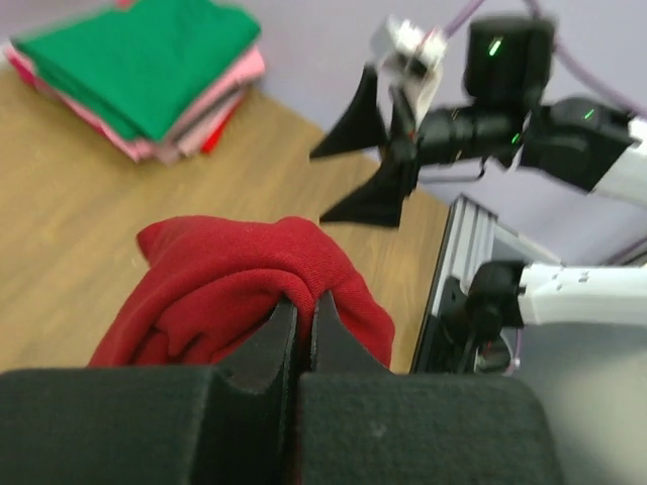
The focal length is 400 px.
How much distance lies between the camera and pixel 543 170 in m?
0.354

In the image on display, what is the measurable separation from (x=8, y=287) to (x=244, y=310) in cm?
41.4

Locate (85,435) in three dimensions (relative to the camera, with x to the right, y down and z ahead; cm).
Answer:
(-1.9, 1.5, 3.0)

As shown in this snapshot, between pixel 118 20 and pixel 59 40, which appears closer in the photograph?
pixel 59 40

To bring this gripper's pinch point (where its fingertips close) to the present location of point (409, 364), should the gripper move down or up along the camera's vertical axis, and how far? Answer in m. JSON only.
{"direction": "down", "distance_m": 0.142}

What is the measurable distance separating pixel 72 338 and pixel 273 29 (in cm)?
58.6

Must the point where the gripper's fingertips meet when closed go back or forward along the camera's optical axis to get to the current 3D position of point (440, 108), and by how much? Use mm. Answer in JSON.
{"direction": "forward", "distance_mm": 228}

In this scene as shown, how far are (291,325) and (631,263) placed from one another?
0.827 metres

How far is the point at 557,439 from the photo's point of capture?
56.3cm

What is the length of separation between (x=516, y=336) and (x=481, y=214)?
10.23 inches

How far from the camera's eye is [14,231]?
439 mm

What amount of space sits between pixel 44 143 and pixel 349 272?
54.5 cm

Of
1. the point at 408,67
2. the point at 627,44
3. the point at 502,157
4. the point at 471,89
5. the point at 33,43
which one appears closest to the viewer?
the point at 408,67

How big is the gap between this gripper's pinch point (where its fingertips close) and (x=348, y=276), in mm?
18

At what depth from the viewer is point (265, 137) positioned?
0.679m

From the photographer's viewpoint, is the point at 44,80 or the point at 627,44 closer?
the point at 44,80

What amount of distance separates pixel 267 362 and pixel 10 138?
0.592 m

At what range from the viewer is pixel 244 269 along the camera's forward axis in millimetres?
127

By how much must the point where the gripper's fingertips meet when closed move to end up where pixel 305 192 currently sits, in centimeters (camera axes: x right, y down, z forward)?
(-2.7, -10.8, 49.5)

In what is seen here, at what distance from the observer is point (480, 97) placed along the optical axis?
0.359 m

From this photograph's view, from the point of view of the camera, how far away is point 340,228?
630mm

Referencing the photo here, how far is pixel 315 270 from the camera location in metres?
0.130

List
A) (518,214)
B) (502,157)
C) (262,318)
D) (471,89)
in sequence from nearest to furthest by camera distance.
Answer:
(262,318)
(471,89)
(502,157)
(518,214)

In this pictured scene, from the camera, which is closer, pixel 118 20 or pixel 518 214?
pixel 118 20

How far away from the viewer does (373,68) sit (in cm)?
37.9

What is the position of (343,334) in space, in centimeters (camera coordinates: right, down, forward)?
(0.4, 2.1, 9.7)

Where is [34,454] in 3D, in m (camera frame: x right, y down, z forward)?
(-0.022, 0.016, 0.030)
